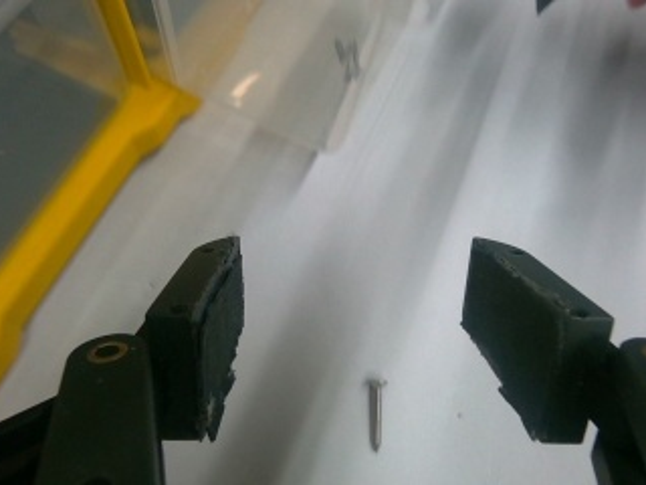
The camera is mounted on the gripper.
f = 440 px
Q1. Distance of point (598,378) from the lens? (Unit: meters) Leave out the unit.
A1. 0.071

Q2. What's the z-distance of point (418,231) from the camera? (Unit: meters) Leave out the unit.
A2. 0.191

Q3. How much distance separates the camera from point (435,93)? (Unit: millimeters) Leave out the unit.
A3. 222

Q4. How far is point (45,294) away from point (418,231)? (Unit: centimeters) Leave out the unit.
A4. 15.1

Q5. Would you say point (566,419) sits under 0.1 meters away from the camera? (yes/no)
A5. Yes.

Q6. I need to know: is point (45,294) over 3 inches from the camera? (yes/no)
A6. Yes.

